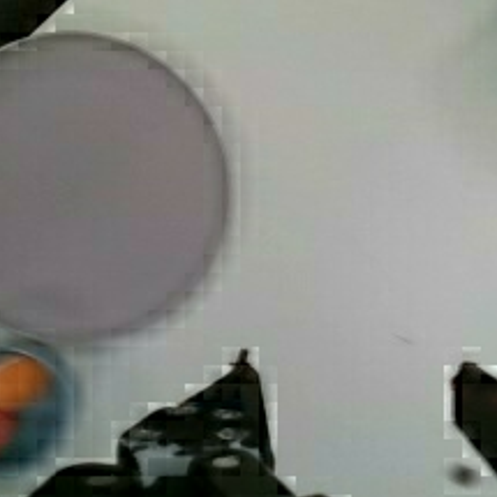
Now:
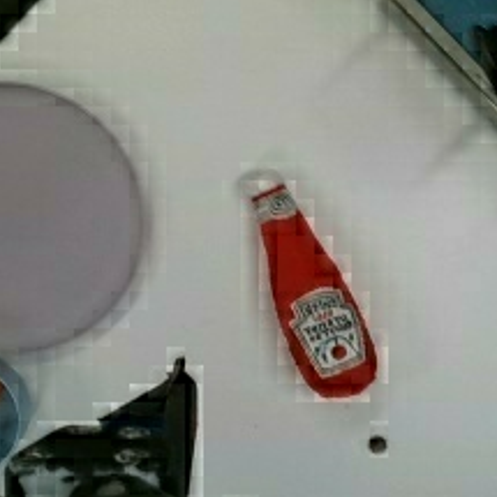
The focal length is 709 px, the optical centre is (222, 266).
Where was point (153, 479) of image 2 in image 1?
on the gripper
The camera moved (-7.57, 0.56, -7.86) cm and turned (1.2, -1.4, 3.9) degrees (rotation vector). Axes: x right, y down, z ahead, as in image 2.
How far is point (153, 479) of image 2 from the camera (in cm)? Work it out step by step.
Same point in image 1: it moves with the camera, so can't triangulate
Depth by eye ≈ 10.9 cm
